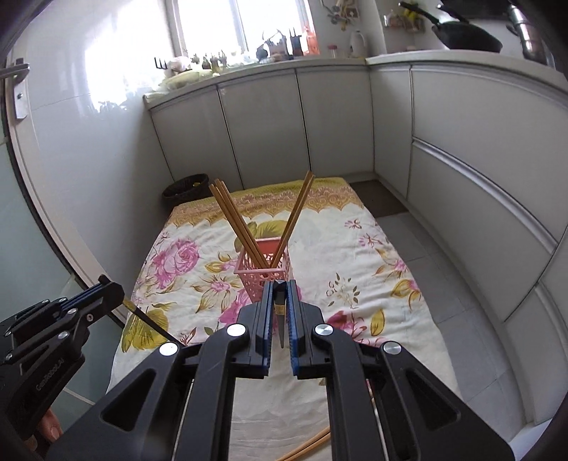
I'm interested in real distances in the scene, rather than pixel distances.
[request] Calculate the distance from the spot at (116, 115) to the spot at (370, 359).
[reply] ~107.7 cm.
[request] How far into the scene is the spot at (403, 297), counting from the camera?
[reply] ~32.3 cm.
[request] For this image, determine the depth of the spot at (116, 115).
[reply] ~63.3 cm.
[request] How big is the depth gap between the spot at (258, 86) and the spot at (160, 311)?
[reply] ~51.7 cm.
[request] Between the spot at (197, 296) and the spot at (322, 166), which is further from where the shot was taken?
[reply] The spot at (322, 166).
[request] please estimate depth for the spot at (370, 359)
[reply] ~6.5 cm.
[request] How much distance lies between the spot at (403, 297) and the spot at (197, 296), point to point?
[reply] ~39.1 cm.
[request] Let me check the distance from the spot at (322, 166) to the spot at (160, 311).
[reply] ~110.3 cm.
